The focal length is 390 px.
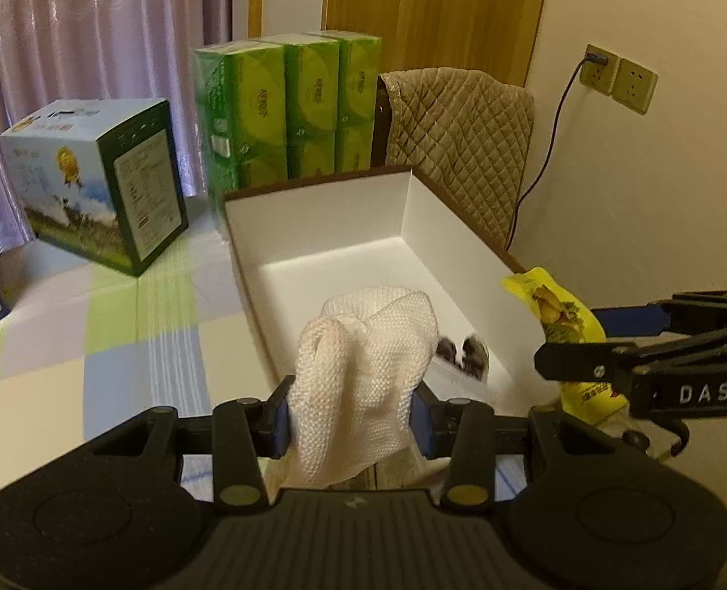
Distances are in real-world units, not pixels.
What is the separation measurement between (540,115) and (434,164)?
0.325 meters

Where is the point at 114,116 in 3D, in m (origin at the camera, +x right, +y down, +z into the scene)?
(-0.289, -0.208, 0.352)

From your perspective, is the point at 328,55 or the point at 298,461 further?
the point at 328,55

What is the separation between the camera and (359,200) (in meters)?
0.481

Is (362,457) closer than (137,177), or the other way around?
(362,457)

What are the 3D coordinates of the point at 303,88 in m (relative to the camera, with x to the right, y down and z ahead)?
(-0.072, -0.251, 0.421)

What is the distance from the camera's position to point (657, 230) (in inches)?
23.65

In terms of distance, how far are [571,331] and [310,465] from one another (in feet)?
0.531

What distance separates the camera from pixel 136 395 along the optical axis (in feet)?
1.120

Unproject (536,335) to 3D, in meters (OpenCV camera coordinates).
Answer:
(0.168, 0.039, 0.352)

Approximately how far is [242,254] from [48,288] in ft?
0.987

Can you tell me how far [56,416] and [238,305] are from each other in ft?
0.837

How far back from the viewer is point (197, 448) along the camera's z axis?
92 mm

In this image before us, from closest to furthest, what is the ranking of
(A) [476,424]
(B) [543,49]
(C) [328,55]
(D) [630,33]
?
(A) [476,424]
(C) [328,55]
(D) [630,33]
(B) [543,49]

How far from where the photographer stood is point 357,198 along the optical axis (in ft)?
1.569

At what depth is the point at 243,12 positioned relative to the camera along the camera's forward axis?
0.912 meters

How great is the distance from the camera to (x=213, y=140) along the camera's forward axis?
1.351 ft

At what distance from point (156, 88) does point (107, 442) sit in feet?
4.581

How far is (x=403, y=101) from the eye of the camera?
1.939 ft

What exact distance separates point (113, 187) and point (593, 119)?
33.39 inches

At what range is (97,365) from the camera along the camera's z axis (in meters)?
0.355

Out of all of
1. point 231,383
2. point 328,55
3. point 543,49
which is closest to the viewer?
point 231,383

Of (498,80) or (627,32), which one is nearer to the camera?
(627,32)
